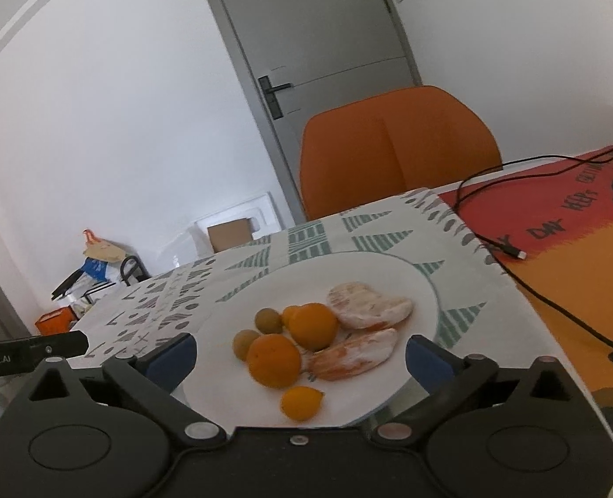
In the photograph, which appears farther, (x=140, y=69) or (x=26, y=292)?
(x=26, y=292)

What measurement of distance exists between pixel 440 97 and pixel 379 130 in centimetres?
18.1

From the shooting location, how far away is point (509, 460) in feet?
0.134

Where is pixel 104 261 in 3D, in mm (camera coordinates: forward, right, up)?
(1715, -1213, -68)

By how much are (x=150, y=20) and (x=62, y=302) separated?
1850mm

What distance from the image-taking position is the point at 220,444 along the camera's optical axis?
0.167ft

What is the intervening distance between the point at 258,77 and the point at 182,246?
973 mm

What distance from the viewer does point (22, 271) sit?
6.356 ft

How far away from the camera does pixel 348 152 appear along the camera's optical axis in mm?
732

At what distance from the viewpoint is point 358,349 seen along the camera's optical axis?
0.724 feet

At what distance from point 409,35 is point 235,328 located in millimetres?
1678

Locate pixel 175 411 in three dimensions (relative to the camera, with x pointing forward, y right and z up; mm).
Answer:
(61, -28, -35)

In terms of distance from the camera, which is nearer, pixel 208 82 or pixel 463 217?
pixel 463 217

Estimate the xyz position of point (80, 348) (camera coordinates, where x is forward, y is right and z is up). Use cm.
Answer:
(19.9, -17.3, -7.5)

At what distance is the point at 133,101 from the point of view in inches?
59.98

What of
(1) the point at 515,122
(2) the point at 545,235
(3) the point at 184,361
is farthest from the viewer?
(1) the point at 515,122

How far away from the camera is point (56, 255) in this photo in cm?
188.6

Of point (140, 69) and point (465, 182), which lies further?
point (140, 69)

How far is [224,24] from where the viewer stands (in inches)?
53.81

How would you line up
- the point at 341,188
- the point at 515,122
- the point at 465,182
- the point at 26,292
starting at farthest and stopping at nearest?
the point at 26,292, the point at 515,122, the point at 341,188, the point at 465,182

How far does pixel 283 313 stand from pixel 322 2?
5.525 ft

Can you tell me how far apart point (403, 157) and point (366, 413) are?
2.275 ft

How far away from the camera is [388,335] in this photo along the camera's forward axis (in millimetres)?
226
